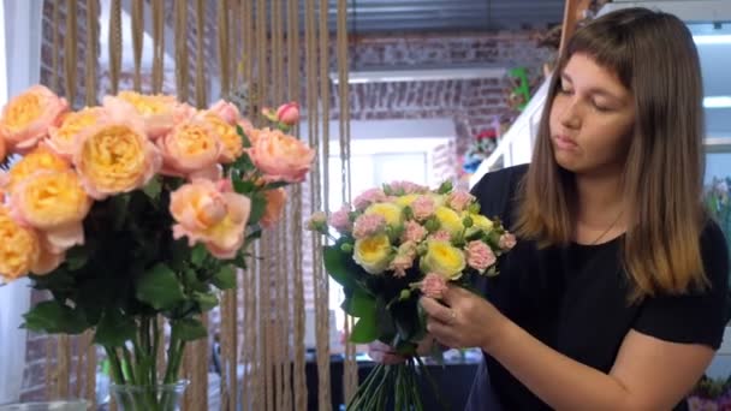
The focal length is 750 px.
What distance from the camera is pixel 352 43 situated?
5.91 meters

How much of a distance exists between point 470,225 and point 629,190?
0.46 meters

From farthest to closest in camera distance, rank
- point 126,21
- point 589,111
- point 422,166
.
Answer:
point 422,166, point 126,21, point 589,111

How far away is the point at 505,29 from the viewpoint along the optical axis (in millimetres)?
6004

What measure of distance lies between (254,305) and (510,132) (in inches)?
101

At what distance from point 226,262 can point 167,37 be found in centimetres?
321

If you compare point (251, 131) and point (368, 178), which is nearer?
point (251, 131)

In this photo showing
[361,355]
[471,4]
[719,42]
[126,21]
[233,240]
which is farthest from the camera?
[471,4]

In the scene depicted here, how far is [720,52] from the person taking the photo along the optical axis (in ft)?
7.13

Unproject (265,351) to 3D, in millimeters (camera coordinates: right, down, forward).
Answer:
(-215, 312, 1598)

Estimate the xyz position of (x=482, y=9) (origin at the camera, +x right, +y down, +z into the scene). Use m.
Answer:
(0.87, -1.45, 5.53)

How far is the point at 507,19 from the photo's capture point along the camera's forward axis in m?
5.84

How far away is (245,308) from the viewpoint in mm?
1630

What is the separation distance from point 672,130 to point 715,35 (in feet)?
3.45

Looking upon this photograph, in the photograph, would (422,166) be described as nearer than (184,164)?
No

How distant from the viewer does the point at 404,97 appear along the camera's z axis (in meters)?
6.10

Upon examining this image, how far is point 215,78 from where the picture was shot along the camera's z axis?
4820mm

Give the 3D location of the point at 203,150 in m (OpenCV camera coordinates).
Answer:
(-0.14, -0.05, 0.63)

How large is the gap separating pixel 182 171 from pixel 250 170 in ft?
0.31

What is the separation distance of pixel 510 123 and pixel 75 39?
11.0ft

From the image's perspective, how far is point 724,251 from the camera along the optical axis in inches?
48.8

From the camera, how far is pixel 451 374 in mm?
3848

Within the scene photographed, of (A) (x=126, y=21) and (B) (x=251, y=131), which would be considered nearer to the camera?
(B) (x=251, y=131)
